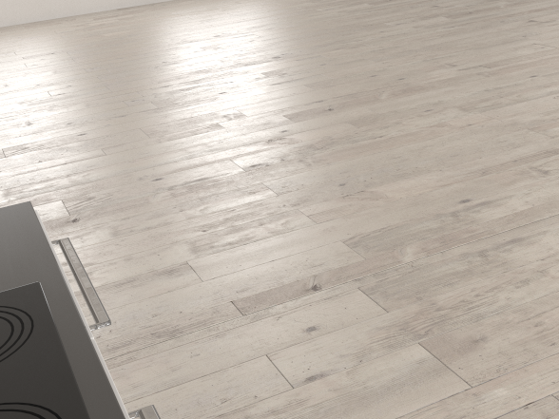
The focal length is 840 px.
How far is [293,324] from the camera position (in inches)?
114

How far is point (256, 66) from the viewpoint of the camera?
6.87 m

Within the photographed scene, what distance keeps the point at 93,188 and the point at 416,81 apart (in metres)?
2.48

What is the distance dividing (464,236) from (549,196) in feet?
1.76

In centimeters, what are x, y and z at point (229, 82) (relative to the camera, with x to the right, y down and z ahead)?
(-39, -98, 645)

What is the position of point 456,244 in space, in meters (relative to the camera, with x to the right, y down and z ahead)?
(0.69, 0.14, 3.31)

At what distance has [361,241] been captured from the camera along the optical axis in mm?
3445

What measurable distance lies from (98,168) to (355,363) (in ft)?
8.42

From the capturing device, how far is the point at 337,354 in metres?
2.70

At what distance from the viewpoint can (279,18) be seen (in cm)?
918

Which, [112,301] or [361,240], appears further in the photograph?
[361,240]

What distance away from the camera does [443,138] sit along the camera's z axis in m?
4.56

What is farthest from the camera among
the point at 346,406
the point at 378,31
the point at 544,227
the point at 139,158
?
the point at 378,31

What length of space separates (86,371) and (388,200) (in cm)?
286

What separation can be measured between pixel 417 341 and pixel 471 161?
66.4 inches

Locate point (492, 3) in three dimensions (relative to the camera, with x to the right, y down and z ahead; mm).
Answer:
(2246, -2154, 8561)

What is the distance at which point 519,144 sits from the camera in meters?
4.31

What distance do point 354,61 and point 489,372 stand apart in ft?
14.7

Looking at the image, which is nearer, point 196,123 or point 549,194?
point 549,194

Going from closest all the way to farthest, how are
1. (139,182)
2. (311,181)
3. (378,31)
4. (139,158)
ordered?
(311,181) → (139,182) → (139,158) → (378,31)

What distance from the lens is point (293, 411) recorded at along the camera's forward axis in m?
2.46

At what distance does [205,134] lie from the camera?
517 centimetres

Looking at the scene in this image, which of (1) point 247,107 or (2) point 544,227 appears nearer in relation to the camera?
(2) point 544,227
